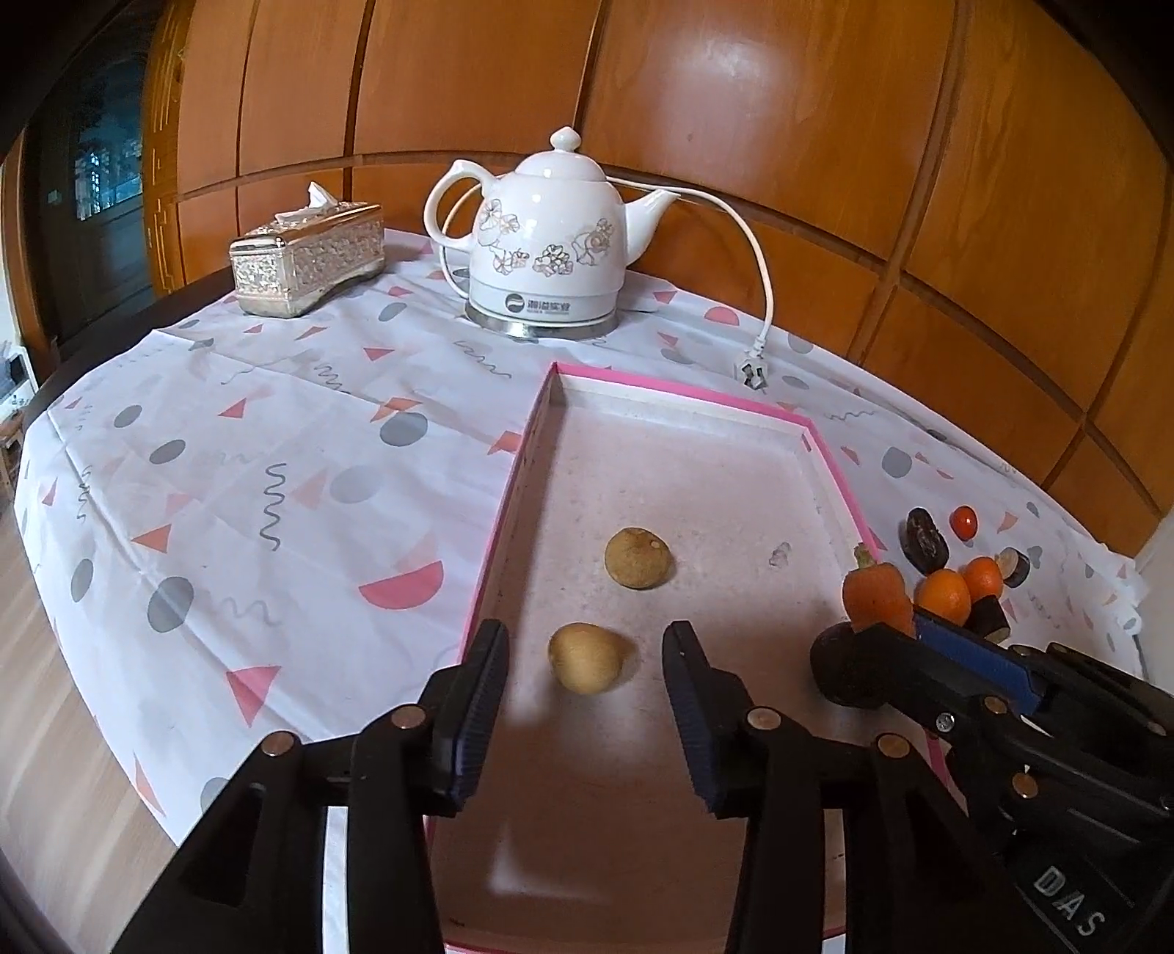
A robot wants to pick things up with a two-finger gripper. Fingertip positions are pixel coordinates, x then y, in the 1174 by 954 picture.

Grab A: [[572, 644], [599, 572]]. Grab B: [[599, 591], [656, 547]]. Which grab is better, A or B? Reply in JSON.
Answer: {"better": "B", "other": "finger_hits_object"}

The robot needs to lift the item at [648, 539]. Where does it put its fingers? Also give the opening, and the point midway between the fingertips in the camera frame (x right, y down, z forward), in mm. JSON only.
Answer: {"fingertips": [[567, 566], [693, 574]], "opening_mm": 58, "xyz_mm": [22, 26, 200]}

